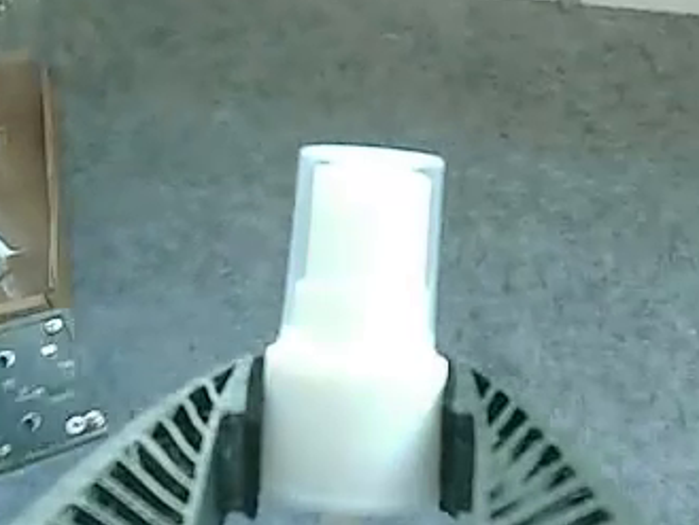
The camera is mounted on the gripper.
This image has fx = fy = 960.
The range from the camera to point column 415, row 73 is 51 cm.
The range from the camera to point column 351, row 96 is 51 cm.
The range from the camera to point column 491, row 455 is 11 cm.
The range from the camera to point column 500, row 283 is 44 cm.
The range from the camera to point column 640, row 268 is 44 cm.
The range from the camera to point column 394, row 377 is 12 cm.
